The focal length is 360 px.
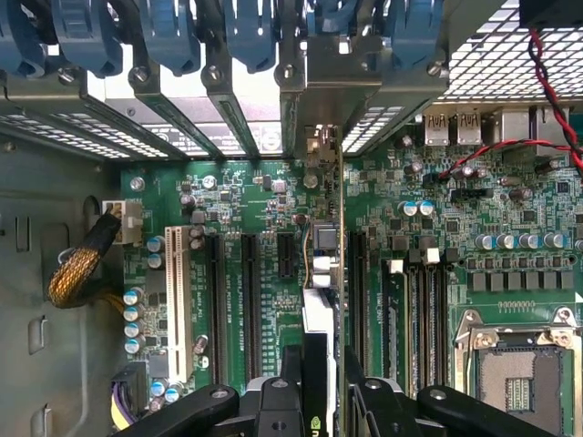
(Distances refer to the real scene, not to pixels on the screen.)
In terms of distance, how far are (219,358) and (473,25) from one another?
197mm

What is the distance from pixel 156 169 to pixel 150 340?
0.099 metres

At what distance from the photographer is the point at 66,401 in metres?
0.165

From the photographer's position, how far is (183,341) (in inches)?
7.79

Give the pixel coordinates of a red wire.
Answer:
(546, 82)

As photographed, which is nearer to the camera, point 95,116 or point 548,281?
point 95,116

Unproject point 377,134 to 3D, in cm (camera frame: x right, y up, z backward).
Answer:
(3.7, 3.8, -15.4)

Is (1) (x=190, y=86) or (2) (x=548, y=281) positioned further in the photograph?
(2) (x=548, y=281)

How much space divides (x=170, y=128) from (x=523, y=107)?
17.1cm

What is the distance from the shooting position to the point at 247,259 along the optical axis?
0.207 metres

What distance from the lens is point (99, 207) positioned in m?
0.198

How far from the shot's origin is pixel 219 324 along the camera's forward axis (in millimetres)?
208

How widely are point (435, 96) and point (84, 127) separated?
0.122 meters

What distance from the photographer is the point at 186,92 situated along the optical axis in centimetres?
10.3

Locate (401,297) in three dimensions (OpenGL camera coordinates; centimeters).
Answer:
(6.5, -4.4, -20.9)

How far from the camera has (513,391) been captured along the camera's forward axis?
0.687 feet

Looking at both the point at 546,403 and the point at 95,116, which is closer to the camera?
the point at 95,116

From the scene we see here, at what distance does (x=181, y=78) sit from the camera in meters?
0.099
